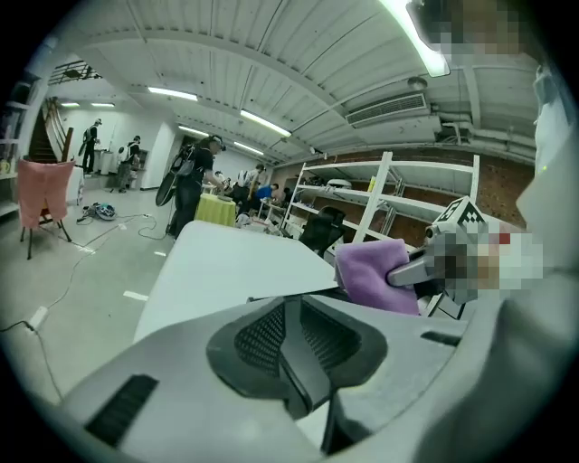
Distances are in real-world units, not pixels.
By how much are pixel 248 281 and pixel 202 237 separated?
10.56 inches

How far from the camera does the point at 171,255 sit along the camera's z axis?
288mm

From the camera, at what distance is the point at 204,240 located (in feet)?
1.46

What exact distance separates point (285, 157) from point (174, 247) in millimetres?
5678

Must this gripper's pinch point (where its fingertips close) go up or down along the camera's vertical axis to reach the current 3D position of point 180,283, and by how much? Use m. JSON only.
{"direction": "down", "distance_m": 0.058}

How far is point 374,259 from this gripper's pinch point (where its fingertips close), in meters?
0.15

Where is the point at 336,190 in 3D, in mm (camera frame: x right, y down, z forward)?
(713, -624, 2050)

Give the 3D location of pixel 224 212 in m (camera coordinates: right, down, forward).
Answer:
(-0.907, -0.246, 1.766)

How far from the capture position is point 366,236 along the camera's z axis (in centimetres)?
199.7

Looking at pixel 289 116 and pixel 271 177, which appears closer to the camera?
pixel 289 116

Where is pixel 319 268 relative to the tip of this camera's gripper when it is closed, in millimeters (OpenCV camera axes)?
(118, 113, 464)

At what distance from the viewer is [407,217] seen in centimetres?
158.9

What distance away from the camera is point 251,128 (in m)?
3.83

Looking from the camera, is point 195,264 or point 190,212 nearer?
point 195,264

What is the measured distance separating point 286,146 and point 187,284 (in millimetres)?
5351

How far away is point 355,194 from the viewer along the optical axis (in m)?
1.76

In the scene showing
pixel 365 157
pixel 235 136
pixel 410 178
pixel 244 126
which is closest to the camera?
pixel 410 178

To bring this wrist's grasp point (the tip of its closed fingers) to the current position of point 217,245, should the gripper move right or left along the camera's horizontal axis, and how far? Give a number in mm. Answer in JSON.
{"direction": "left", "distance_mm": 266}

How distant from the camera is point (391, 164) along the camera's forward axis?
1325mm

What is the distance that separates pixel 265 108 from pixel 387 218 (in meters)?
3.48

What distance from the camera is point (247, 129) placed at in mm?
3946

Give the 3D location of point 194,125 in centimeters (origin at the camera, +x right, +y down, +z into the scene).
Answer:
(-358.4, -392.8, 373.8)

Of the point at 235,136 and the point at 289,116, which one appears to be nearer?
the point at 289,116

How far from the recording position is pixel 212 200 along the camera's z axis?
1.64 m

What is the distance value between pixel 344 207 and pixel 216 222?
7.702 feet

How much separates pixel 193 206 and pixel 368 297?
1967 millimetres

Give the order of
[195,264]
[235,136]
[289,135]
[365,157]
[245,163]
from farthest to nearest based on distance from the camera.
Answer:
[245,163], [235,136], [289,135], [365,157], [195,264]
